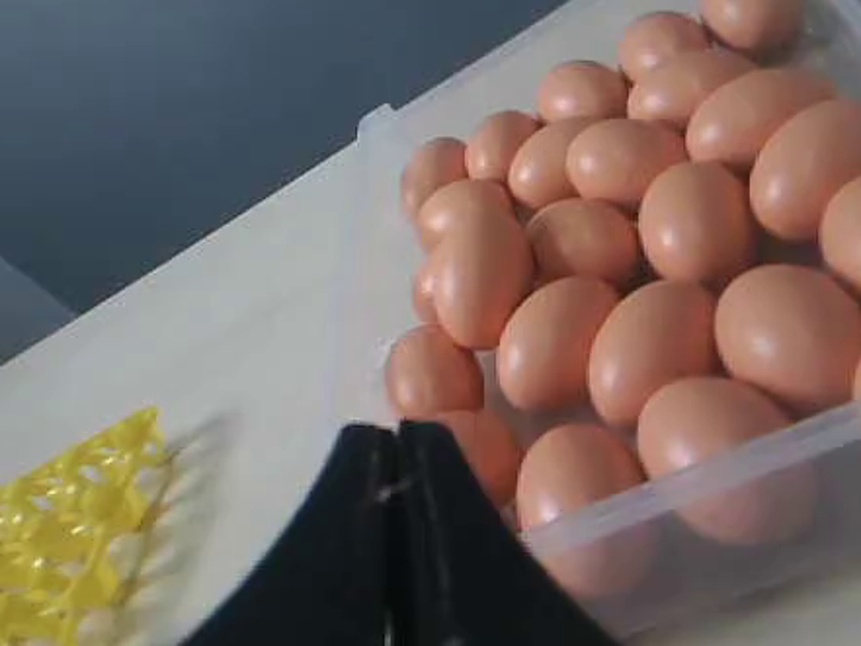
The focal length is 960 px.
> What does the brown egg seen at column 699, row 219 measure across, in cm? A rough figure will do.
4 cm.
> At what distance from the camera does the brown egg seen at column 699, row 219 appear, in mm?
347 mm.
